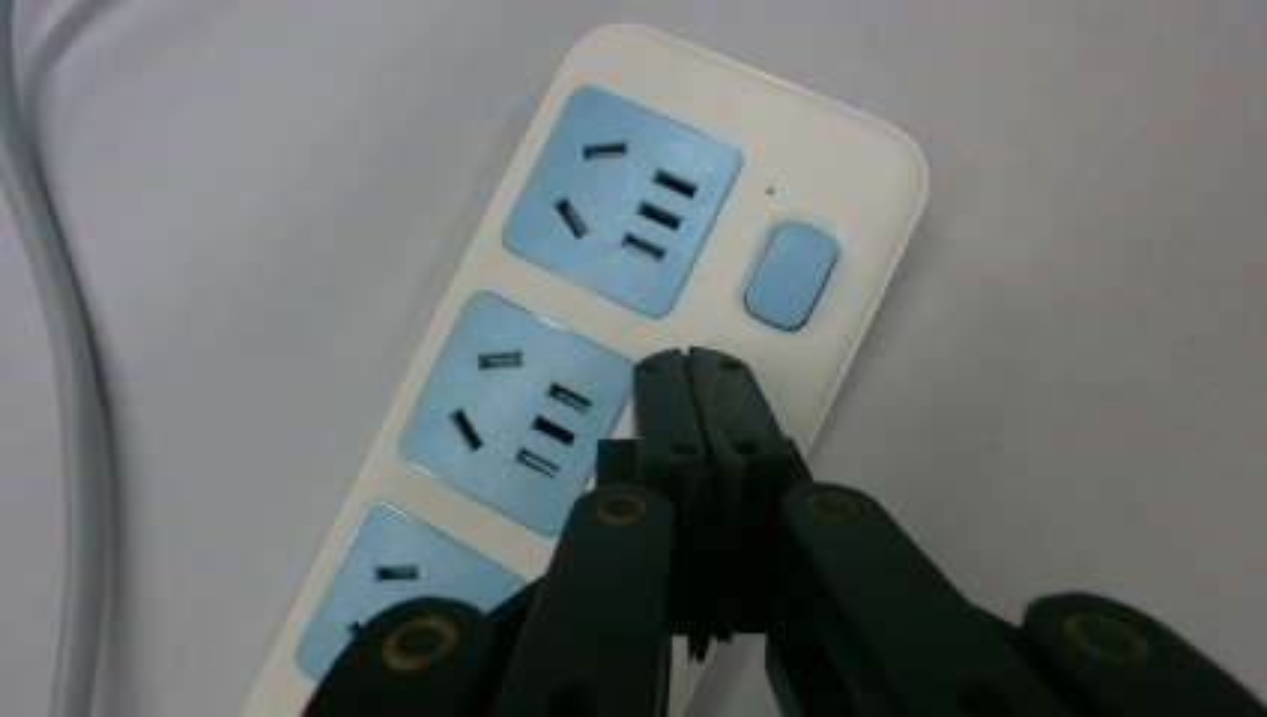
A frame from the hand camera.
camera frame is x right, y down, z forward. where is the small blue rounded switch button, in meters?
(0.029, -0.017, 0.112)
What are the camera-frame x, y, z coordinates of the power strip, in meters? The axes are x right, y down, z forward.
(0.012, -0.025, 0.116)
